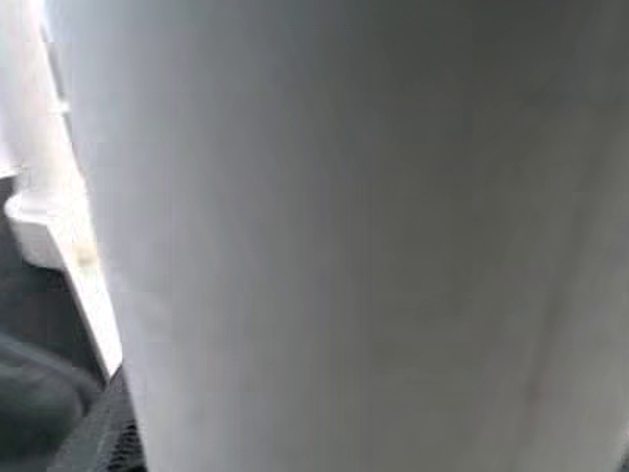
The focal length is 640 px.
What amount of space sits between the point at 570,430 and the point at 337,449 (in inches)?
0.79

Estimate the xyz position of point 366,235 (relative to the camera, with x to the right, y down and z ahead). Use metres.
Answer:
(0.003, 0.000, 0.043)

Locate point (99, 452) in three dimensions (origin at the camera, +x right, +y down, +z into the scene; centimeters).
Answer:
(-2.2, 2.2, 6.3)

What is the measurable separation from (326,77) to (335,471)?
33mm

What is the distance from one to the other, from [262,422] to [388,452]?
0.43 inches

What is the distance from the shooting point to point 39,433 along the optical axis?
0.411 ft

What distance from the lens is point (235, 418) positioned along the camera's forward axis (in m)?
0.052

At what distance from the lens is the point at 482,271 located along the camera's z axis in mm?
44

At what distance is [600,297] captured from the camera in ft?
0.154

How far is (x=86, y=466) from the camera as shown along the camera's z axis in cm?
6.1

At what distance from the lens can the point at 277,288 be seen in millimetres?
46

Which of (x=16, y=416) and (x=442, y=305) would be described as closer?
(x=442, y=305)

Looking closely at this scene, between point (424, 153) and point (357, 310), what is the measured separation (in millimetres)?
12

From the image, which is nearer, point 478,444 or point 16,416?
point 478,444

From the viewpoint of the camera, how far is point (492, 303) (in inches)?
1.79

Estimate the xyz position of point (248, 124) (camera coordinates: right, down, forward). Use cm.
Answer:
(-0.4, -0.7, 4.1)

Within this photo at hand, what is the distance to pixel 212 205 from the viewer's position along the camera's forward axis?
0.044m

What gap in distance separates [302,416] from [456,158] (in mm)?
24

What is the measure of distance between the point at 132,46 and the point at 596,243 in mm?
34

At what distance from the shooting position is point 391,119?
0.040 metres
